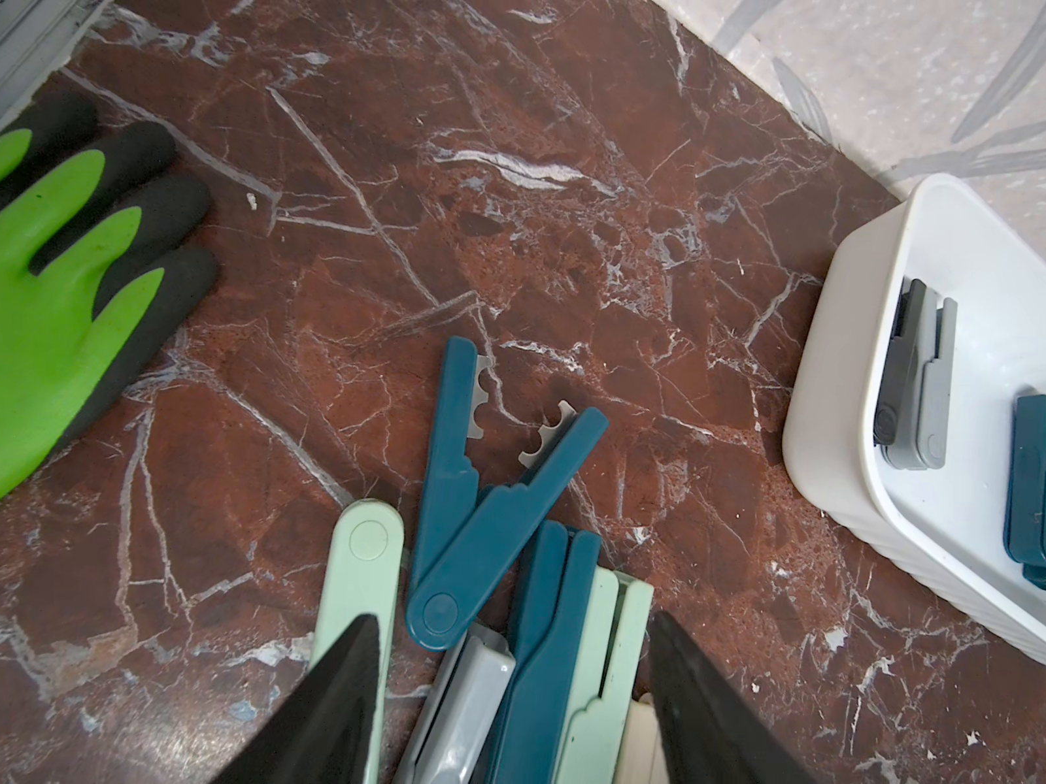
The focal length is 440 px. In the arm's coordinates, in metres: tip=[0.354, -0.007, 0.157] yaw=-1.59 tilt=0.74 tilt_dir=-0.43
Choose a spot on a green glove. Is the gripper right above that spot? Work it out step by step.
Green glove: at (42, 289)
Where the gripper would land: (425, 556)
Offset right in the image ≈ -0.158 m
Offset up in the image ≈ 0.105 m
Image right, in the arm's axes = (cos(yaw), sin(yaw)) = (cos(-1.59), sin(-1.59)) = (-0.019, -1.000)
Image up, in the arm's axes = (-sin(yaw), cos(yaw)) = (1.000, -0.019)
Move = offset right × image right + offset up × image up = -0.158 × (-0.019, -1.000) + 0.105 × (1.000, -0.019) = (0.108, 0.156) m
Goal = tip + move = (0.354, -0.007) + (0.108, 0.156) = (0.462, 0.149) m
Distance to move = √(0.108² + 0.156²) = 0.190 m
Lined up (within 0.02 m)? 0.190 ≥ 0.02, so no
